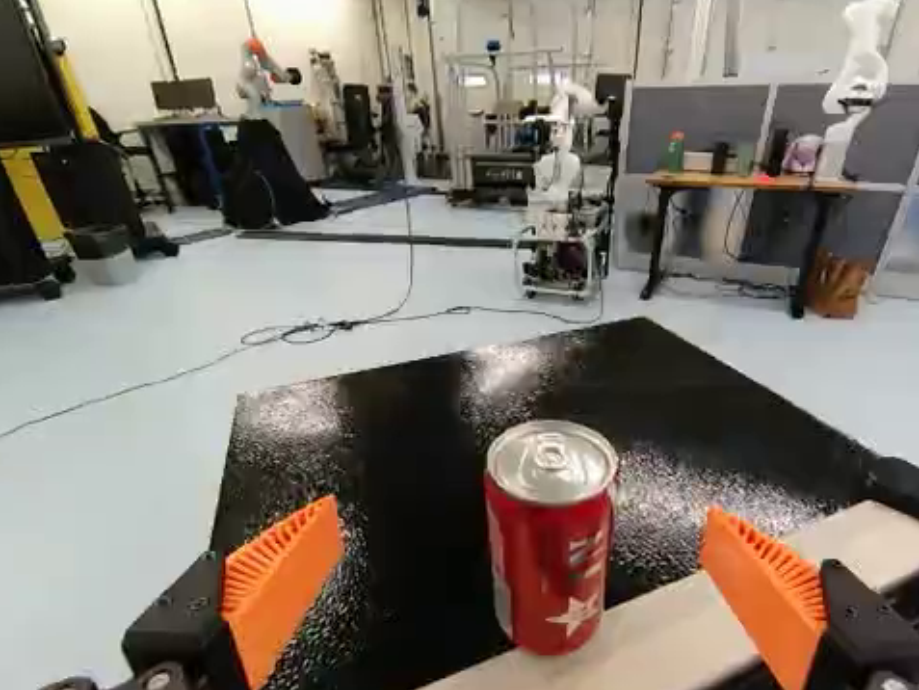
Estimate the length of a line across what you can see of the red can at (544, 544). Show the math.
Physical size: about 11.6 cm
Endpoints: (536, 654), (555, 421)
Size in the image = sqrt((555 - 536)^2 + (654 - 421)^2) = 234 px
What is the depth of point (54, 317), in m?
2.731
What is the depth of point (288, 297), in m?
3.013
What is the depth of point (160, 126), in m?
5.189
